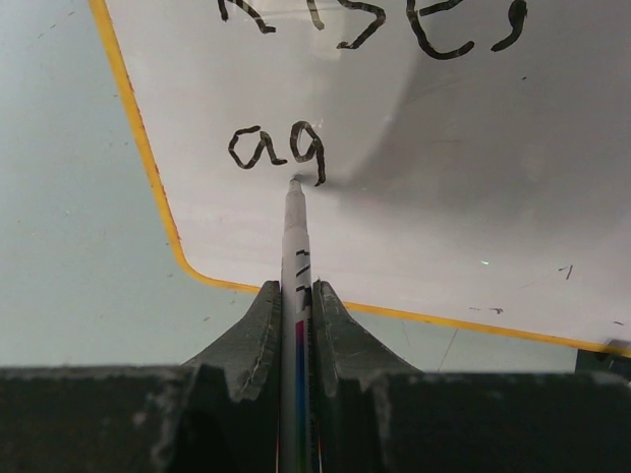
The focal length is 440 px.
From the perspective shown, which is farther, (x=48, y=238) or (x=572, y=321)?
(x=48, y=238)

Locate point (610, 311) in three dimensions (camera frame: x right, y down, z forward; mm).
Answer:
(133, 34, 200)

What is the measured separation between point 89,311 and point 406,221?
0.213 m

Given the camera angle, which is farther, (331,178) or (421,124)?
(331,178)

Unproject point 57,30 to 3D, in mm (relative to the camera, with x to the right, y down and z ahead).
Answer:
(-175, -140, 289)

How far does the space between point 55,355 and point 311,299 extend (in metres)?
0.231

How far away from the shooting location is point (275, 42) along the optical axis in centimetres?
14.1

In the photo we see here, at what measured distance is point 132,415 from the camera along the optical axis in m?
0.031

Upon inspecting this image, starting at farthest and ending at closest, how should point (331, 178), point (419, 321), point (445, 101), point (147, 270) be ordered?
point (147, 270)
point (419, 321)
point (331, 178)
point (445, 101)

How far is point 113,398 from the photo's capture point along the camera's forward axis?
0.032 meters

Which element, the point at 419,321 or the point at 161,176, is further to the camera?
the point at 419,321

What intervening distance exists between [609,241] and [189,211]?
0.584 feet

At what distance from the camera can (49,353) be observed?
0.915 feet

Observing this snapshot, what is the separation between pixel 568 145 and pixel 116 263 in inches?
9.94

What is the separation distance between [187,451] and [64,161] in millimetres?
300

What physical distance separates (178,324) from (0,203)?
15.2cm

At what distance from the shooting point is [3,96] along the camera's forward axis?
11.49 inches

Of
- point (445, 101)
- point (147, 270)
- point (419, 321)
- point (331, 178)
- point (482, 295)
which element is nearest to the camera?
point (445, 101)

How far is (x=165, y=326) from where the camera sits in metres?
0.270

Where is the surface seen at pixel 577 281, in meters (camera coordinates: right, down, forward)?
(0.112, 0.019, 0.191)

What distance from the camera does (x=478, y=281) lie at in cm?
20.3

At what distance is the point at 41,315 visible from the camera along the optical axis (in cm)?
28.1

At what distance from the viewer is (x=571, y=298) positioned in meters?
0.199
